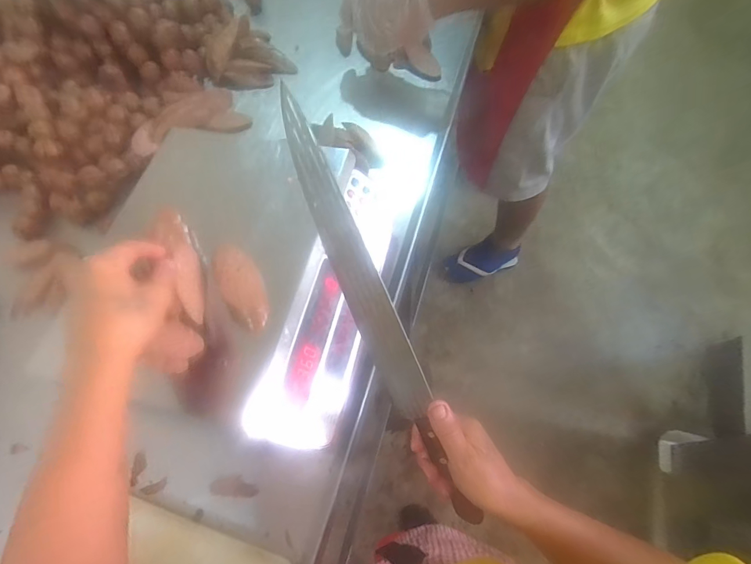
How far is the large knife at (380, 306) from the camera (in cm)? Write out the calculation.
Opposite edges: (280, 86), (475, 523)
Physical span across the line of sight ≈ 41.2 cm
Span in the image = √((475 − 280)² + (523 − 86)²) = 479 px
Focal length ≈ 390 px
Distance from the camera = focal length × physical span ÷ span in the image = 390 × 41.2 ÷ 479 = 33.5 cm
